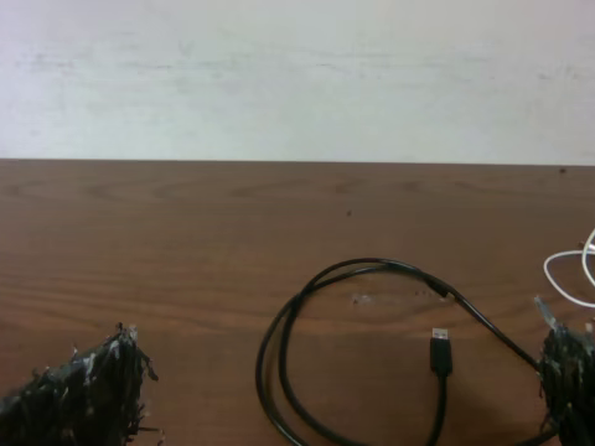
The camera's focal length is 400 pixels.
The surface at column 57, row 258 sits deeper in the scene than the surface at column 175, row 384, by 135 mm.
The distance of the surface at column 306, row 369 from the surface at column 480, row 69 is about 464 mm.
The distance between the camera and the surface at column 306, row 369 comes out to 293 mm.
